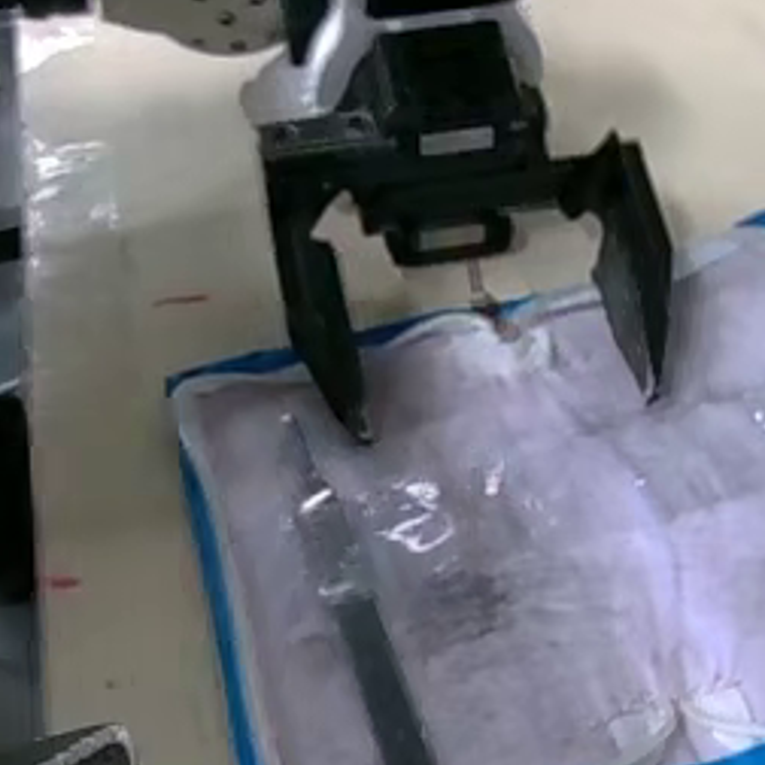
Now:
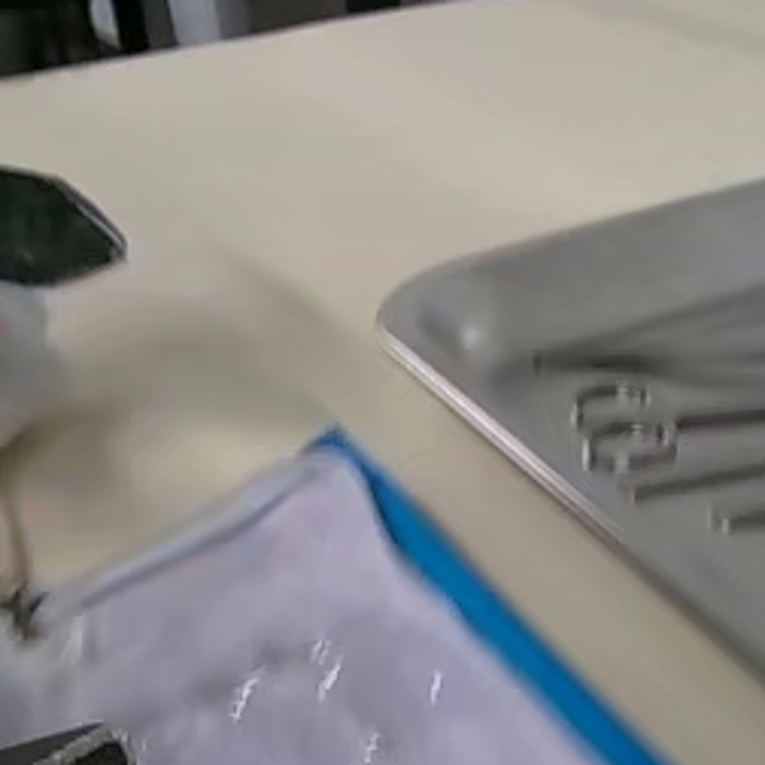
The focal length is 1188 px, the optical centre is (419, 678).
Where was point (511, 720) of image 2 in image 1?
out of view
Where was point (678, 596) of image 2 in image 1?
out of view
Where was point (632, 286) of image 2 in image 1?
out of view
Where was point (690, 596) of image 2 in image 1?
out of view
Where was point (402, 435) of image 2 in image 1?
out of view
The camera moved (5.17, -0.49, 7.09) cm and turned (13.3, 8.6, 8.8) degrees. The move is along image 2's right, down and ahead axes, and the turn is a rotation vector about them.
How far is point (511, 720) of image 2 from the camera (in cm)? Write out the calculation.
Same point in image 1: out of view, so can't triangulate
Depth by eye ≈ 22.8 cm
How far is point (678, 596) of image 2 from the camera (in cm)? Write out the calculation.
Same point in image 1: out of view, so can't triangulate
Depth by eye ≈ 25.6 cm
